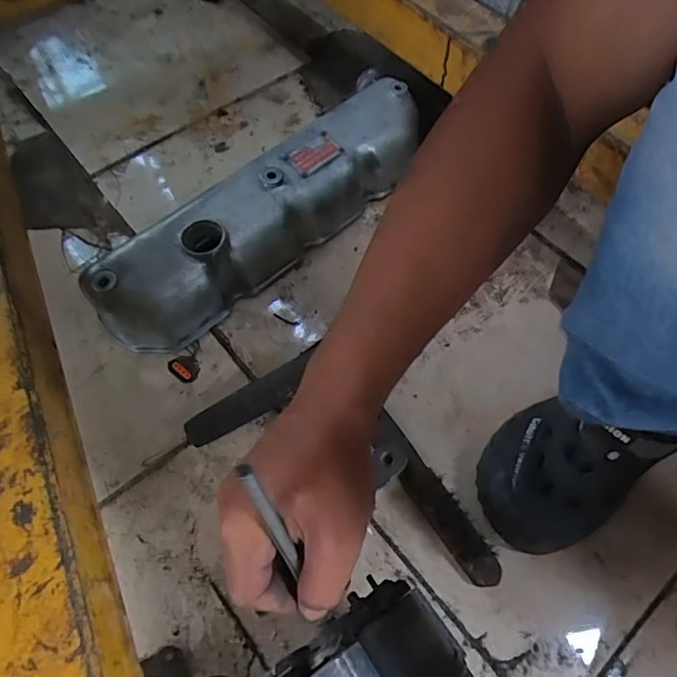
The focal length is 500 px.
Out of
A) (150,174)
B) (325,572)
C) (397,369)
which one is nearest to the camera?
(325,572)

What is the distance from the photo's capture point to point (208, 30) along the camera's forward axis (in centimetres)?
79.4

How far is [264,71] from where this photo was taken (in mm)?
779

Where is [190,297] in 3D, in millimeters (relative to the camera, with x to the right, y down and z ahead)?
(-156, -44, 524)

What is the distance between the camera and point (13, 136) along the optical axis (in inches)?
27.54

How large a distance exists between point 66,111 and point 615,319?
0.756 meters

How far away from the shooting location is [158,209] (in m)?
0.655

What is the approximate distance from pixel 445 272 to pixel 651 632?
0.404 m

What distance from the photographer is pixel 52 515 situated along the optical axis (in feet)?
1.046

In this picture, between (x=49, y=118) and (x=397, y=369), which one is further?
(x=49, y=118)

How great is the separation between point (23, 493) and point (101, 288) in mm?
233

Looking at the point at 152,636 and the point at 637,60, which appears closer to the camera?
the point at 637,60

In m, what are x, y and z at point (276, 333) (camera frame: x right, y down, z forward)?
(-0.072, -0.005, 0.576)

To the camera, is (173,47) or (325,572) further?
(173,47)

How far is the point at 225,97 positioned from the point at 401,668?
0.738 metres

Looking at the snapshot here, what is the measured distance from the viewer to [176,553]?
1.515ft

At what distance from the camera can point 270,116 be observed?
2.427 feet

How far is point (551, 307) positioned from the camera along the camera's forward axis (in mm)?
603

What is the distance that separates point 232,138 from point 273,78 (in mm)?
141

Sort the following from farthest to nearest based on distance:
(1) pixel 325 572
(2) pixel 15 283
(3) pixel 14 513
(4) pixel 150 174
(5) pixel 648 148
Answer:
(4) pixel 150 174 > (2) pixel 15 283 > (3) pixel 14 513 > (1) pixel 325 572 > (5) pixel 648 148

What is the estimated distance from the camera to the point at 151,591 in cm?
44.6

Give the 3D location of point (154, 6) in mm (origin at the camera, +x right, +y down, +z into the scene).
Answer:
(-319, -574, 860)
